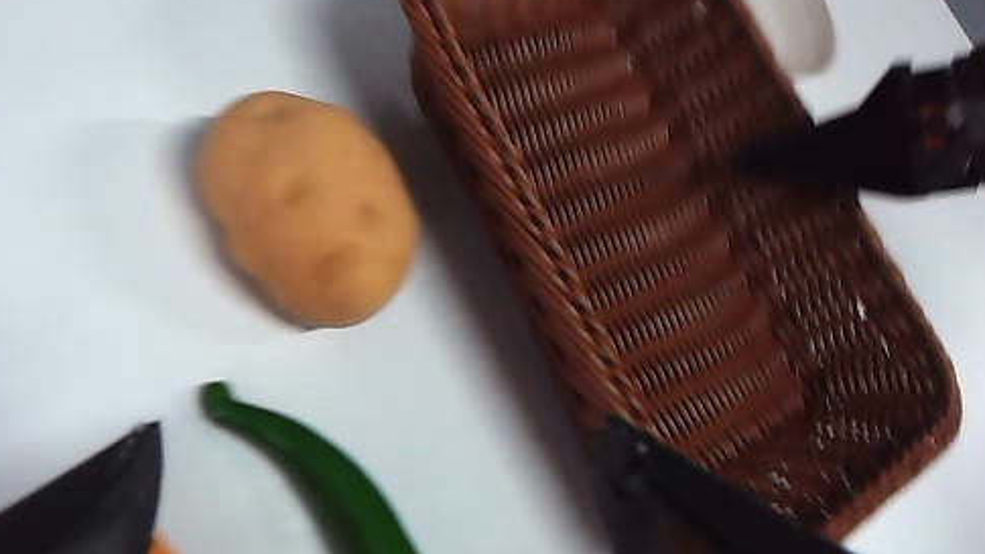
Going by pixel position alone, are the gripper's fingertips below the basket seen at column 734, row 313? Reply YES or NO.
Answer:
YES
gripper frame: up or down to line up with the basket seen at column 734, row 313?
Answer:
down
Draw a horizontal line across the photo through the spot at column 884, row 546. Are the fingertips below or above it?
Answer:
above
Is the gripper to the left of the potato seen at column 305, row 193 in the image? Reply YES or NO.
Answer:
NO
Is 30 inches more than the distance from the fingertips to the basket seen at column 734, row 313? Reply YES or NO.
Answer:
YES
